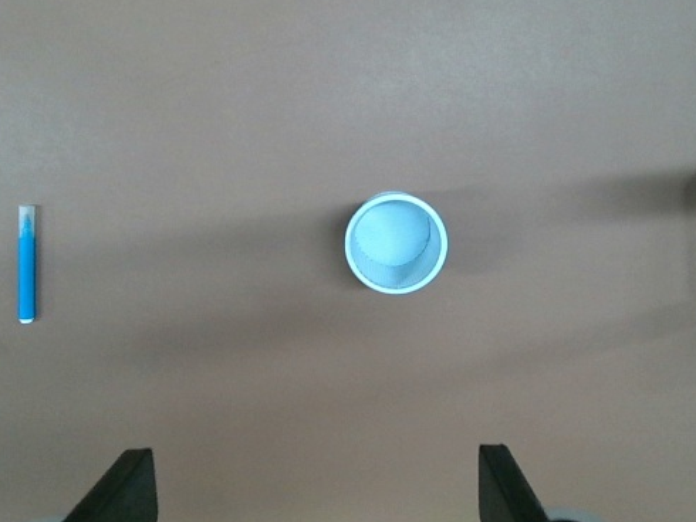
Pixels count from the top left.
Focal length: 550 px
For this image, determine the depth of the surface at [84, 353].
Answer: 628 millimeters, roughly.
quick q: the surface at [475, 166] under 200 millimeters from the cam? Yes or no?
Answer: no
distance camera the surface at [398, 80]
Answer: 547 millimeters from the camera.
